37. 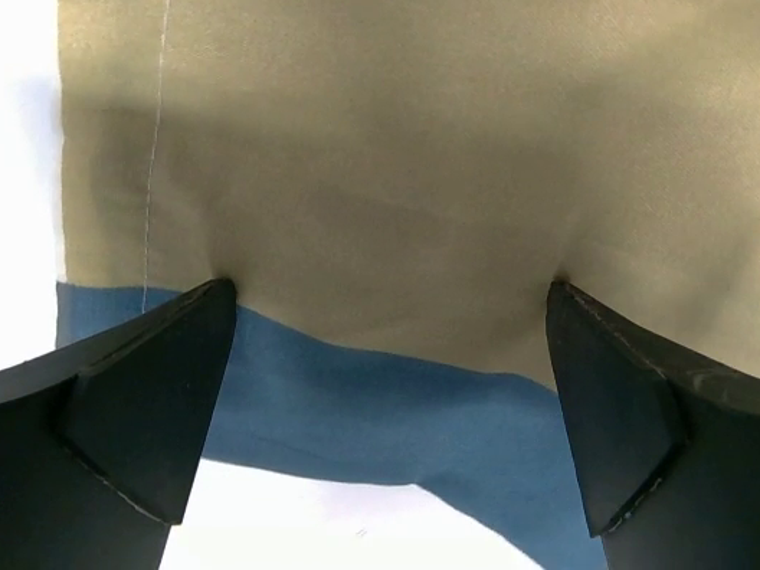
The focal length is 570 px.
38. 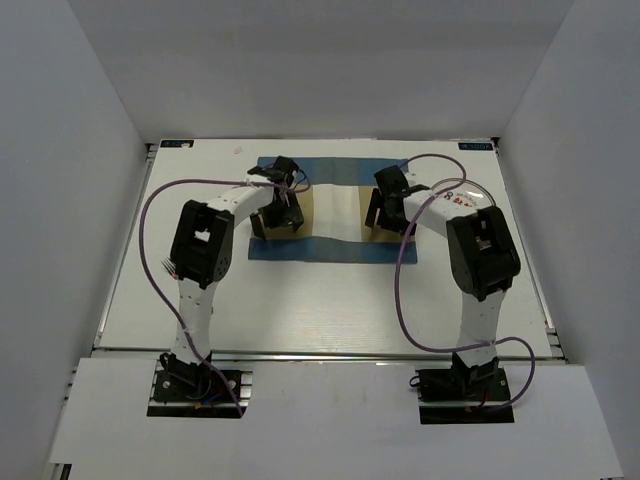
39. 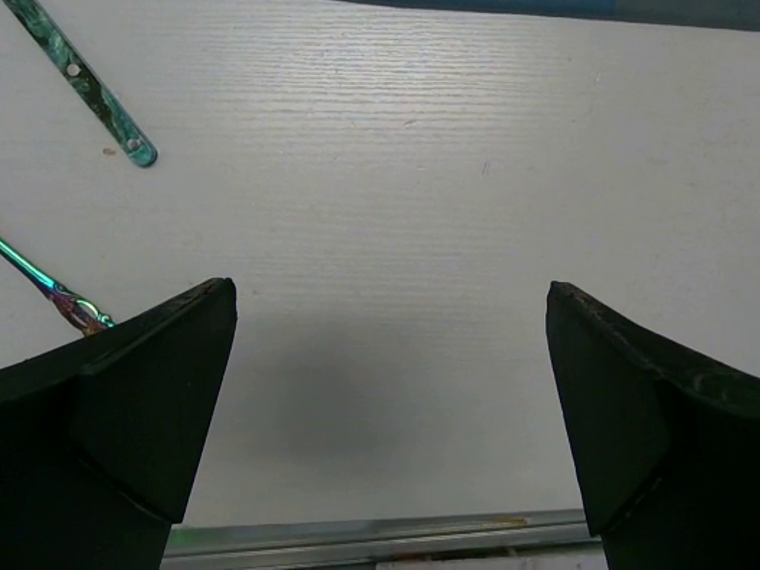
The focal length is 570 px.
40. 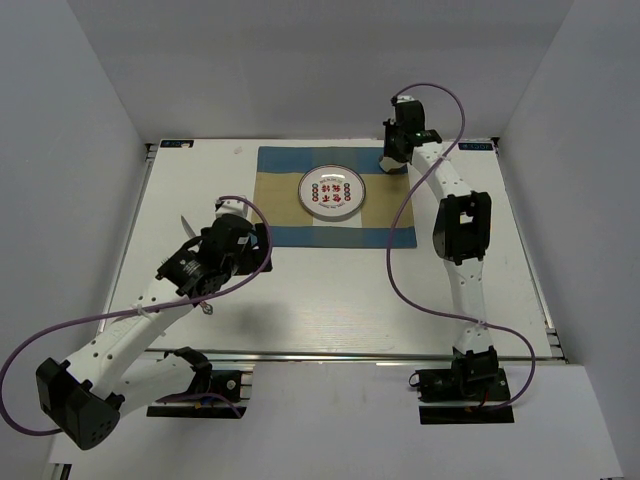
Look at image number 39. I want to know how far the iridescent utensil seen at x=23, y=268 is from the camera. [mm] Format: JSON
{"answer_mm": 292}
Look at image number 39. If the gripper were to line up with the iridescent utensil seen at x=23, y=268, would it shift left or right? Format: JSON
{"answer": "left"}
